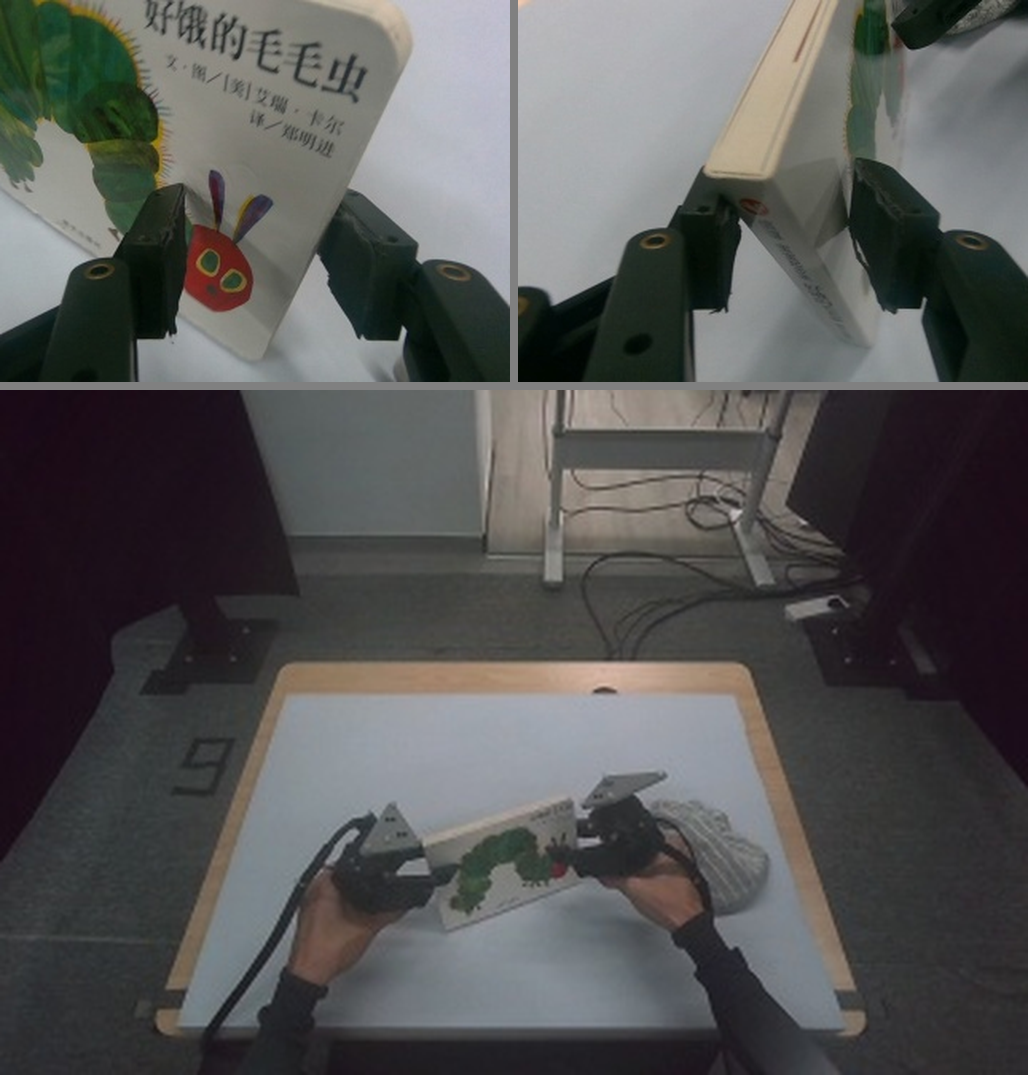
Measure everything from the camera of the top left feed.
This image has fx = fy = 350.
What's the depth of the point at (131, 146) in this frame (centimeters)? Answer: 9.5 cm
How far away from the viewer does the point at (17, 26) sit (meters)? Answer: 0.094 m
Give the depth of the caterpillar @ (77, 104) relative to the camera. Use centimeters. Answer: 9.7 cm
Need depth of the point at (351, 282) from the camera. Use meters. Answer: 0.080 m
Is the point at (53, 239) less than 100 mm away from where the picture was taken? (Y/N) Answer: N
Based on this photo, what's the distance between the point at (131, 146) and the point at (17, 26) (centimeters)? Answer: 5.0 cm
